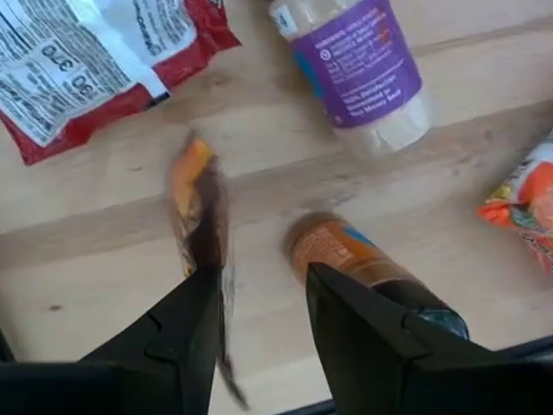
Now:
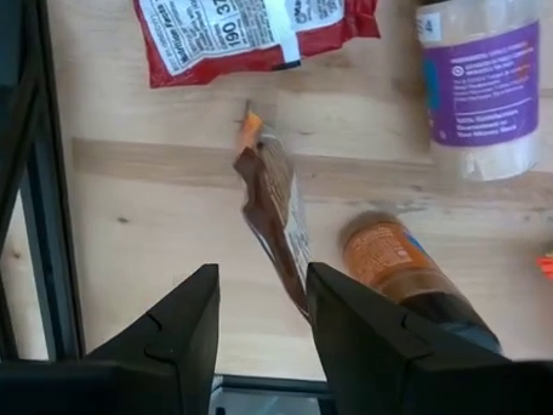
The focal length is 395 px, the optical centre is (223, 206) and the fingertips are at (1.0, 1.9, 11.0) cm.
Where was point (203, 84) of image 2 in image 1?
[81, 145]
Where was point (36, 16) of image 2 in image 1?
out of view
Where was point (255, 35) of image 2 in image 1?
[109, 81]
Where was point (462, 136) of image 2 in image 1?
[356, 115]
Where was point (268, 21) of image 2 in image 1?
[116, 63]
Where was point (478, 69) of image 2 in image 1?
[343, 47]
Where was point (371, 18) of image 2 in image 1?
[226, 29]
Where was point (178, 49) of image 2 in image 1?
[37, 118]
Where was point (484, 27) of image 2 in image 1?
[334, 4]
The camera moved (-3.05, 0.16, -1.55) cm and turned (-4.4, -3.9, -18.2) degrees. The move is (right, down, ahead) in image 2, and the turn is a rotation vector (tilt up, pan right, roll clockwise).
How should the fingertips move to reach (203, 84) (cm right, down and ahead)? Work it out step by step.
In image 1: (81, 145)
Lens distortion: small
With the camera's turn undone = (81, 145) rotated by (4.4, 3.9, 18.2) degrees = (139, 78)
Disparity in x = 139 - 203 = -64 px
Pixels from centre = 139 - 223 = -84 px
Depth = (focal length · move right - pixels from centre · move ahead) / disparity = (395 · (-3.05) - (-84) · (-1.55)) / (-64) = (-1204.75 - 130.2) / (-64) = -1334.95 / (-64) = 20.9 cm
Right of the camera = (x - centre x) · depth / focal length = (203 - 223) · 20.9 / 395 = -1.1 cm
Down from the camera = (y - centre y) · depth / focal length = (84 - 206) · 20.9 / 395 = -6.5 cm
From the fingertips = (right, down, depth) - fingertips = (-1.1, -6.5, 20.9) - (1.0, 1.9, 11.0) = (-2.1, -8.4, 9.9) cm
If I closed now, would that point be between the fingertips? no
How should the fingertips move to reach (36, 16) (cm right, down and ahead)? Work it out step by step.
In image 1: out of view, so can't triangulate
Depth by eye ≈ 20.7 cm
Right of the camera ≈ -9.9 cm
Down from the camera ≈ -10.1 cm
From the fingertips = (right, down, depth) - fingertips = (-9.9, -10.1, 20.7) - (1.0, 1.9, 11.0) = (-10.9, -12.0, 9.7) cm
If I closed now, would that point be between the fingertips? no
